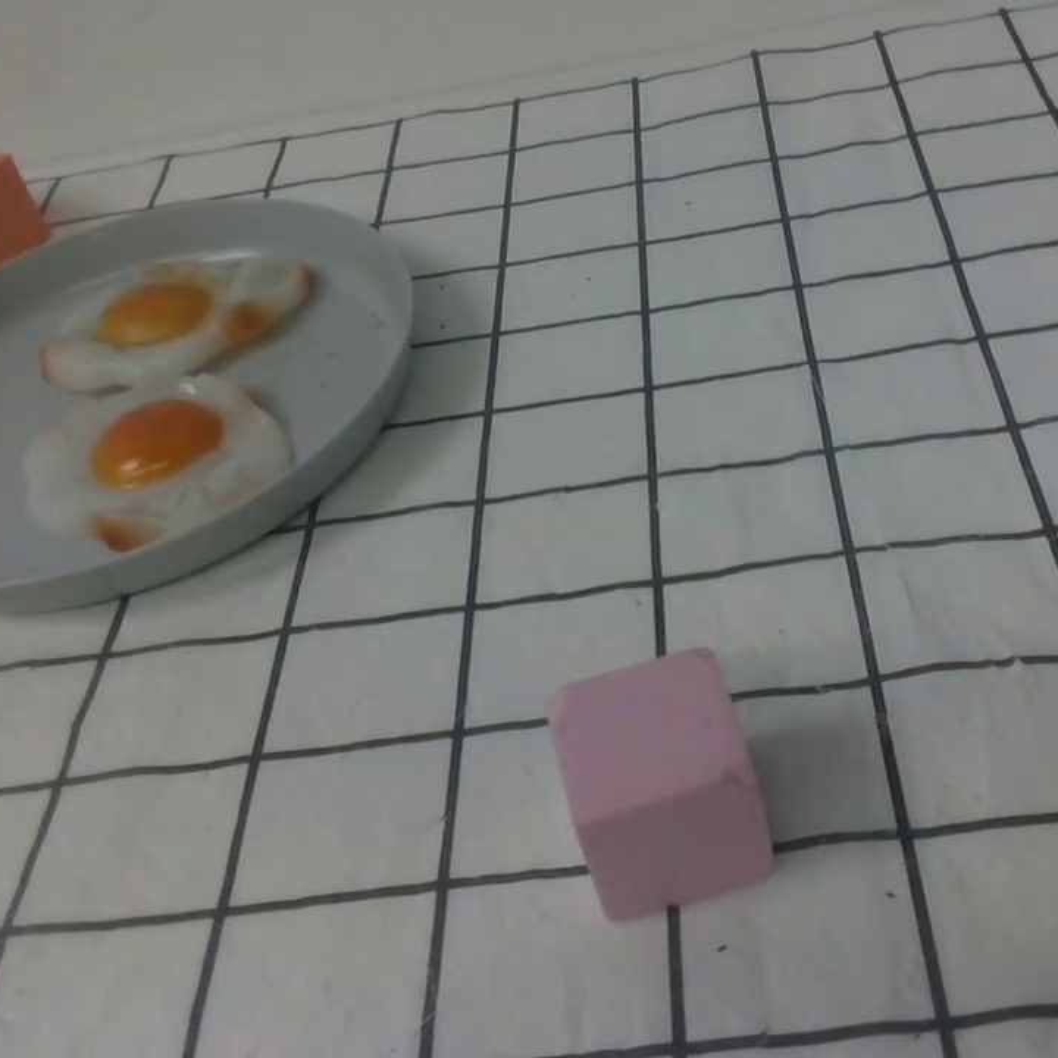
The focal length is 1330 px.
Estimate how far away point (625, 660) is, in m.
0.311
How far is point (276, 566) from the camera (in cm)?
35.6
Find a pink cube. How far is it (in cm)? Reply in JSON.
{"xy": [644, 722], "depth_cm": 25.0}
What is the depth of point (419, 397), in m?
0.400
